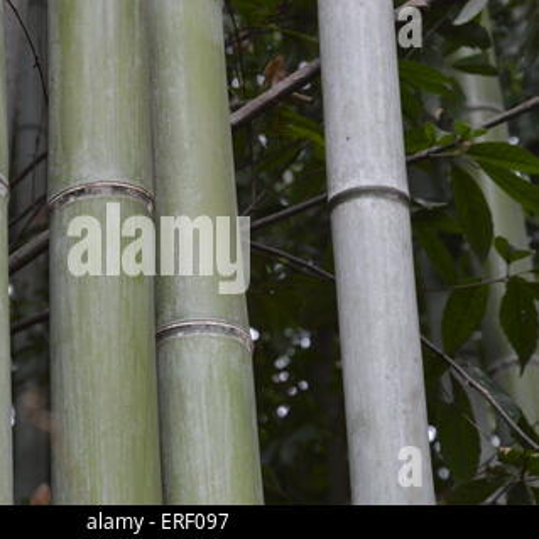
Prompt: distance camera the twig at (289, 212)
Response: 263.7 cm

